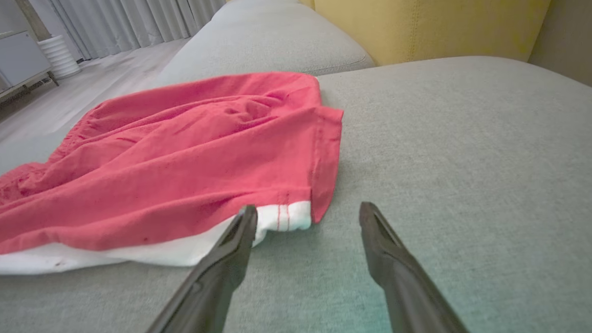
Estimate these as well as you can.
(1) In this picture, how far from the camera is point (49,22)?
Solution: 274.0 centimeters.
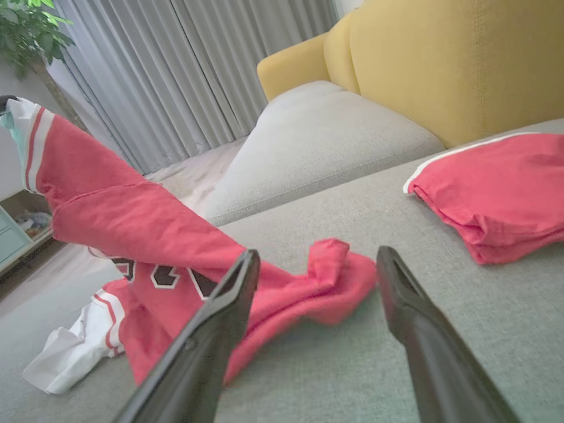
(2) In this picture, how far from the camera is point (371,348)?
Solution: 17.0 centimeters.
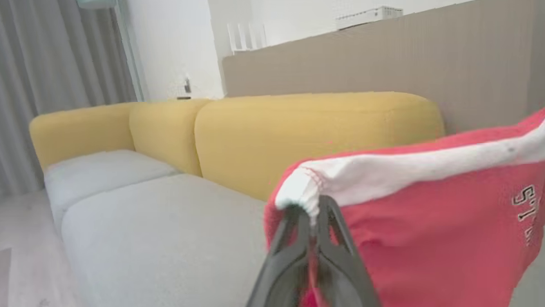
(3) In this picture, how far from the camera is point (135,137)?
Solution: 251.4 centimeters.
